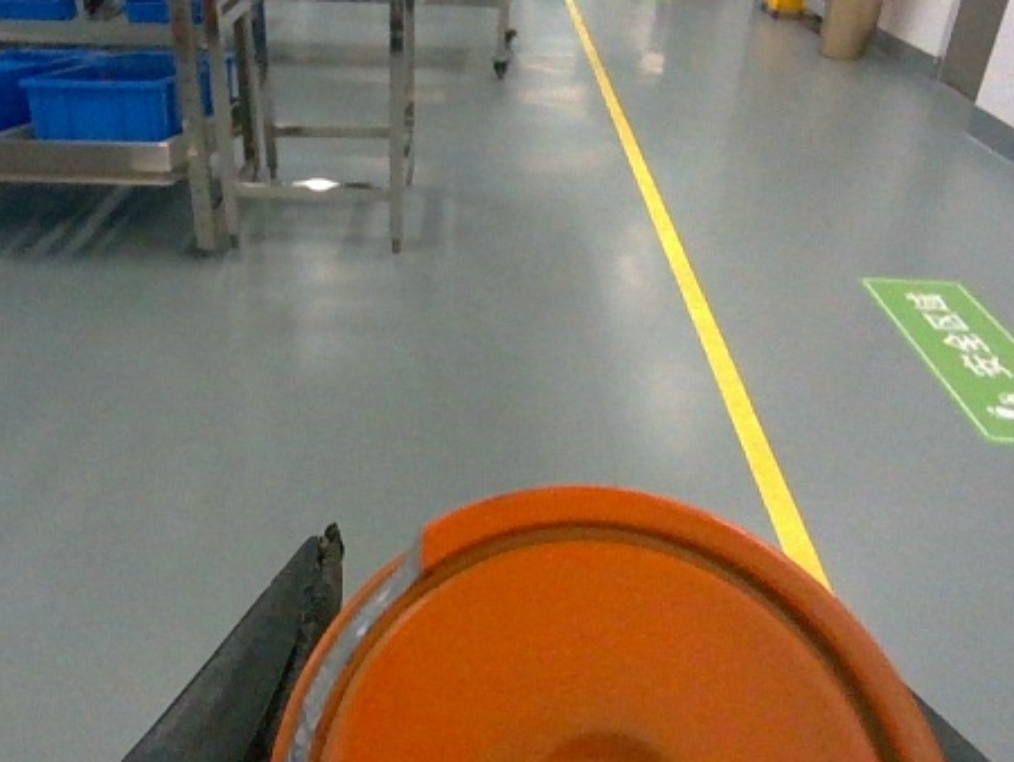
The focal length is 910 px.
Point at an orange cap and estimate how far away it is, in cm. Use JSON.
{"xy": [614, 700], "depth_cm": 6.3}
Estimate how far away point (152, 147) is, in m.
2.264
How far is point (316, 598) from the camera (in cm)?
7.5
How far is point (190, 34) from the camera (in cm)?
224.5
